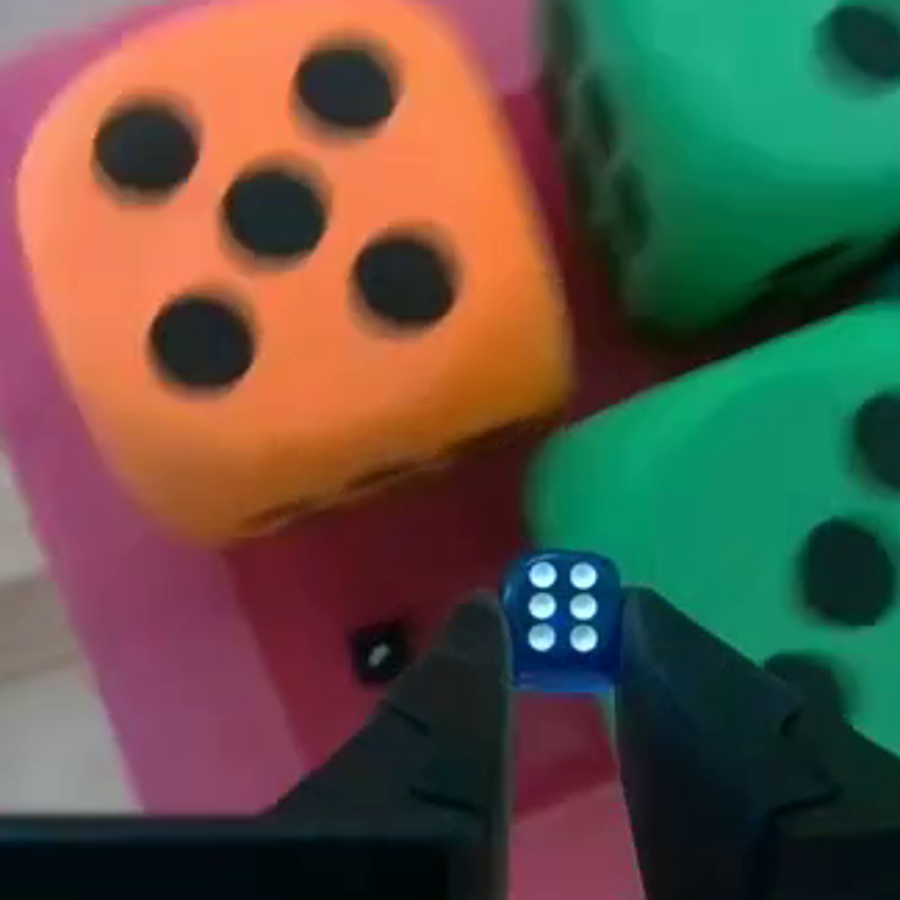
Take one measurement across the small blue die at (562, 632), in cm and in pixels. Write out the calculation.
Physical span ~ 1.6 cm
Edges: (562, 552), (562, 690)
Span in pixels = 690 - 552 = 138 px
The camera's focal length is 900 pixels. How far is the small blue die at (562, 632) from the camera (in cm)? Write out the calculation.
Depth = focal length * physical span / span in pixels = 900 * 1.6 / 138 = 10.4 cm
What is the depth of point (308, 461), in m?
0.143
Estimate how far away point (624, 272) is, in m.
0.192
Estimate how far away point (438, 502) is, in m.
0.219
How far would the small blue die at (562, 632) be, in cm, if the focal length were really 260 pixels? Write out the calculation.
Depth = focal length * physical span / span in pixels = 260 * 1.6 / 138 = 3.0 cm
